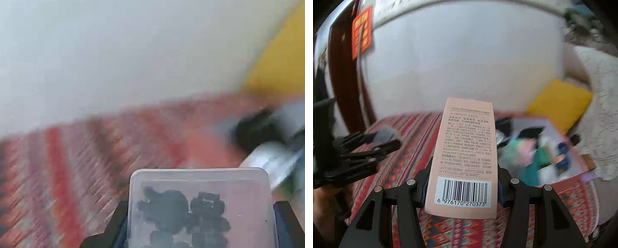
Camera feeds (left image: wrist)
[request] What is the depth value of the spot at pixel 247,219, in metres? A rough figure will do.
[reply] About 0.09 metres.
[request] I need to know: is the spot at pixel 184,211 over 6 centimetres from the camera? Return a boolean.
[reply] True
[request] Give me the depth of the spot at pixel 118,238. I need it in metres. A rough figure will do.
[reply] About 0.09 metres.
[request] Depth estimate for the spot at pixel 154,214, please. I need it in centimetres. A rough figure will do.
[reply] About 10 centimetres.
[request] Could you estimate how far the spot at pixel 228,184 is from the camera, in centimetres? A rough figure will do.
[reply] About 10 centimetres.
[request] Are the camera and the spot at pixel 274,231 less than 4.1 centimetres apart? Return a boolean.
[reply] False
